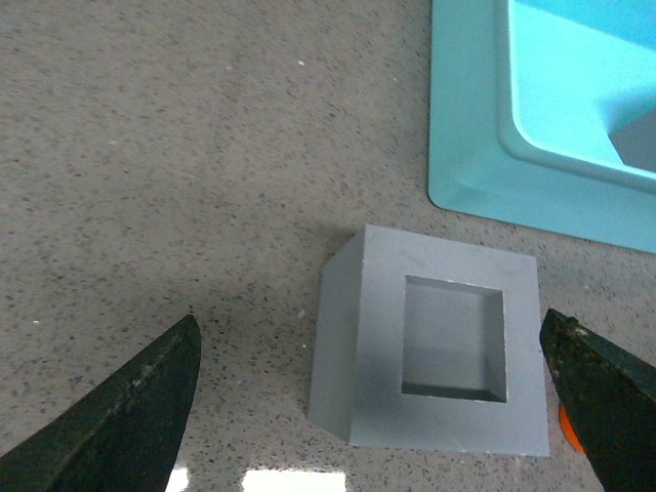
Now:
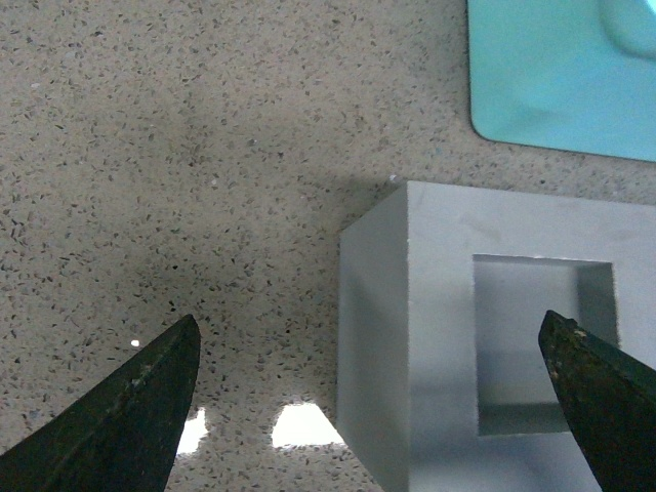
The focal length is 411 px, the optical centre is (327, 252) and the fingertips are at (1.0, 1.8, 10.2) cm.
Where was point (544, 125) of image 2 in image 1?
[483, 205]
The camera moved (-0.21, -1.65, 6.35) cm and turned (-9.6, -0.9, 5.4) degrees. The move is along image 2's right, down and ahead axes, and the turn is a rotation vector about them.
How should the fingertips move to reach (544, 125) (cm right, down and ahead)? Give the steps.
Same point in image 1: (483, 205)
Lens distortion: small
Corrected for the turn = (483, 205) rotated by (9.6, 0.9, -5.4) degrees = (488, 117)
Parallax in x = 488 - 544 = -56 px
Pixels from centre = 488 - 327 = 161 px
Depth = (focal length * move right - pixels from centre * move ahead) / parallax = (411 * (-0.21) - 161 * 6.35) / (-56) = (-86.31 - 1022.35) / (-56) = -1108.66 / (-56) = 19.8 cm
Right of the camera ≈ 10.6 cm
Down from the camera ≈ -6.2 cm
From the fingertips = (right, down, depth) - fingertips = (10.6, -6.2, 19.8) - (1.0, 1.8, 10.2) = (9.6, -8.0, 9.6) cm
If I closed now, would that point be between the fingertips? no
